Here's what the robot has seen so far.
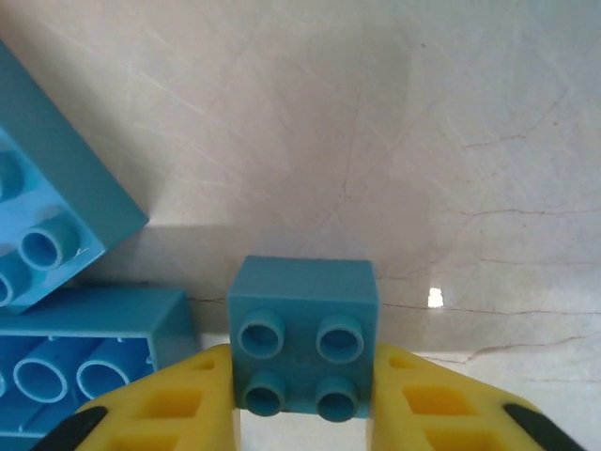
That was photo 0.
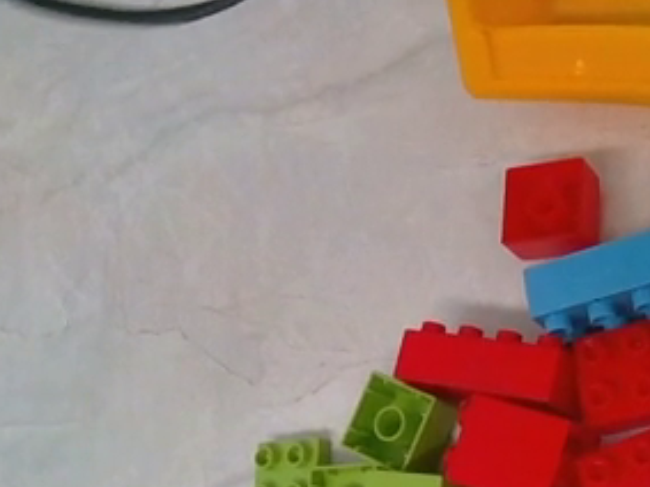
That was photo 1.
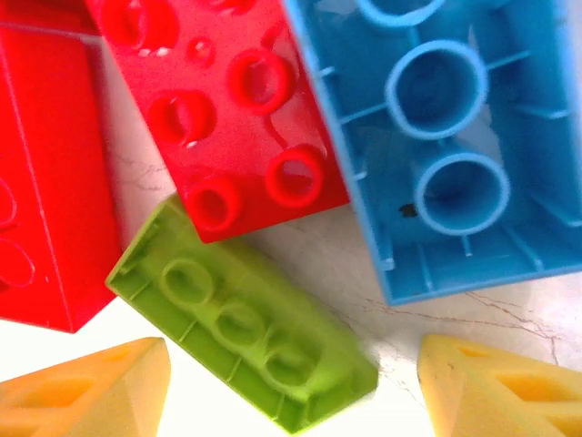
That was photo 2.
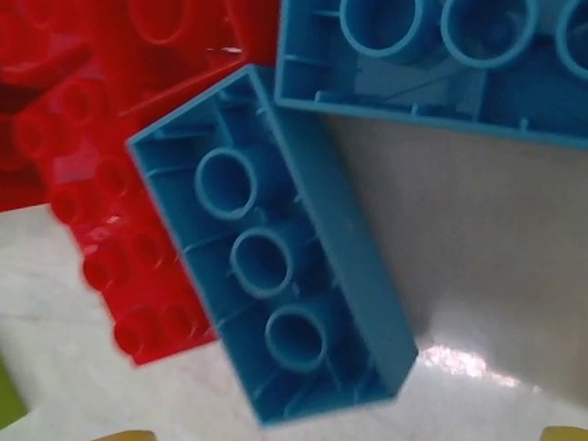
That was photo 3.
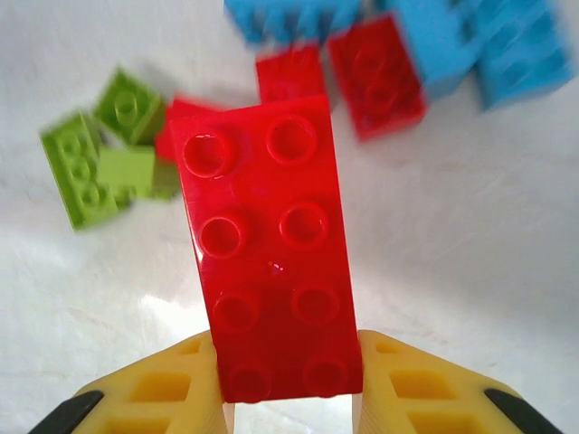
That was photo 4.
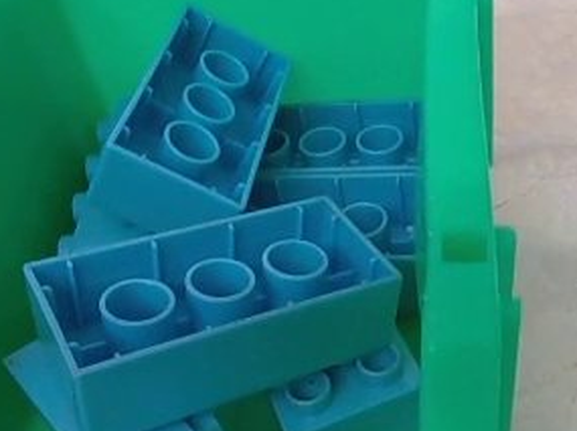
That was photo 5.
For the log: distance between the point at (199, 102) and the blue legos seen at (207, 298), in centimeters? 7.0 cm
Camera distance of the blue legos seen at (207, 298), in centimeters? 14.9 cm
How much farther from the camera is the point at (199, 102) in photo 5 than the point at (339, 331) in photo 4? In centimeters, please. 13.0 cm
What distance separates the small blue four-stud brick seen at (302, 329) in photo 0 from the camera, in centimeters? 7.6 cm
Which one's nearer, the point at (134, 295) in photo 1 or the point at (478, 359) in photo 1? the point at (478, 359) in photo 1
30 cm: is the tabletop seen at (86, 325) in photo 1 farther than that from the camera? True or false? true
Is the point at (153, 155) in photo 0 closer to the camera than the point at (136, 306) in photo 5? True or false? true
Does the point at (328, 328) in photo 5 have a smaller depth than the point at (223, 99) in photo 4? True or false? true
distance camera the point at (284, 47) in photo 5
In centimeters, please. 22.4 cm
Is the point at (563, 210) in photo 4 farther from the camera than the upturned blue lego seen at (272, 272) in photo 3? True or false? true
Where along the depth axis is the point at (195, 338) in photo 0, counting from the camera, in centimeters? 10.4 cm
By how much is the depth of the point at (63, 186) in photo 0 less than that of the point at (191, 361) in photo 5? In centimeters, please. 7.2 cm
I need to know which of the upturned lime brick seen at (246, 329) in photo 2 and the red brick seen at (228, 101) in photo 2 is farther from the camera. the upturned lime brick
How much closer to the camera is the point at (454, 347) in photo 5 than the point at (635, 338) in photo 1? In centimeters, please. 19.0 cm
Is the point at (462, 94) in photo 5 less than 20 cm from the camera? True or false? true
